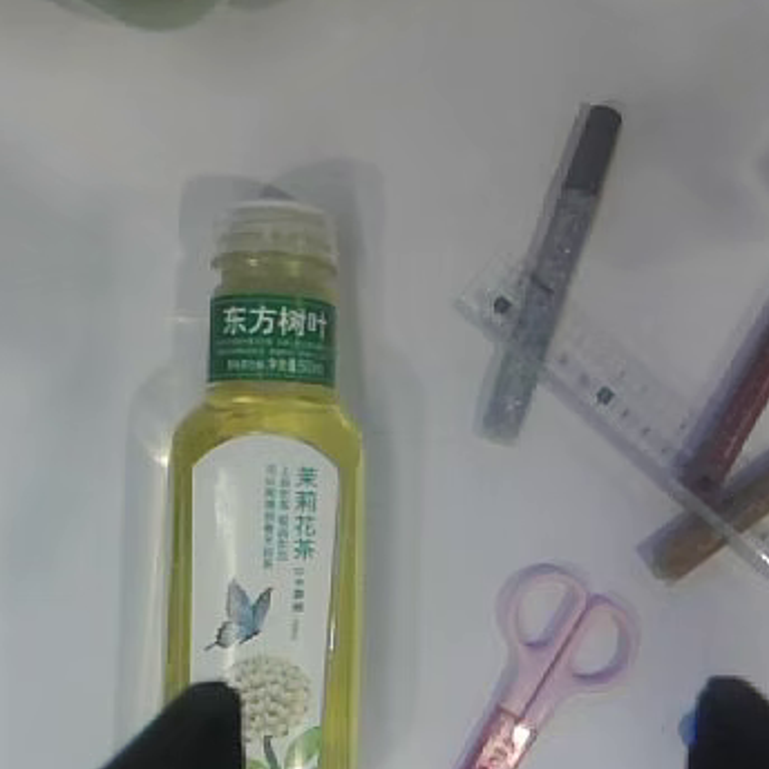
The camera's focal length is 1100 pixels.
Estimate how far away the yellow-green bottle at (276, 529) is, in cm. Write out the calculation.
Real size ≈ 5.7 cm
Endpoints: (173, 527), (361, 531)
Size in pixels = sqrt((361 - 173)^2 + (531 - 527)^2) = 188 px
Distance = focal length * real size / size in pixels = 1100 * 5.7 / 188 = 33.4 cm
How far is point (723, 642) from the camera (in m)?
0.417
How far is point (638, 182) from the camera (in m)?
0.418
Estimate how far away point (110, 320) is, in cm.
38.5
